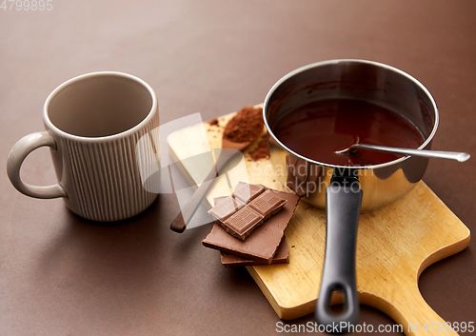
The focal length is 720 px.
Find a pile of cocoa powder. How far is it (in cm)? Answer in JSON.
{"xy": [247, 130], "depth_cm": 70.6}
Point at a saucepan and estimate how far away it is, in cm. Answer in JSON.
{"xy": [348, 179], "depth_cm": 57.5}
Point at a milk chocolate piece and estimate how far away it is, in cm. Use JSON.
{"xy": [259, 235], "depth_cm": 60.0}
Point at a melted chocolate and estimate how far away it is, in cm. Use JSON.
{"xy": [344, 131], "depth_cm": 67.1}
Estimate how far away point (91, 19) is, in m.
0.944
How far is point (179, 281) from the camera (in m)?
0.613
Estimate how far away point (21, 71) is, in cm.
84.6
